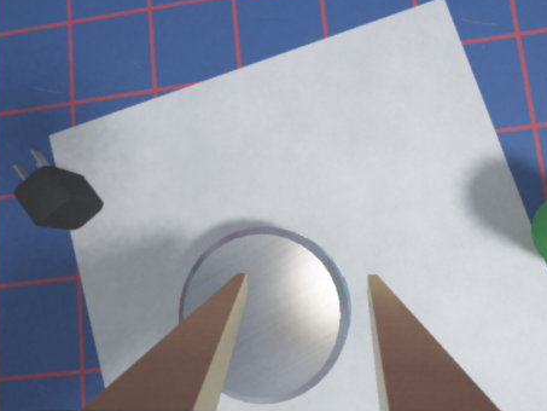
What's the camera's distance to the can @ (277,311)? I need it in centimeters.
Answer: 22.8
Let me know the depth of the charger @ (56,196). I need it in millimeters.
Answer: 256
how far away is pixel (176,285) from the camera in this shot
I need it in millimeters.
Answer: 277
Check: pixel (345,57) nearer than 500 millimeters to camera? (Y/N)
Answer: Y.
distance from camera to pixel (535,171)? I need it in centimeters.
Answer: 24.3
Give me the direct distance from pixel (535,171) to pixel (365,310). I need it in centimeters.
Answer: 11.9
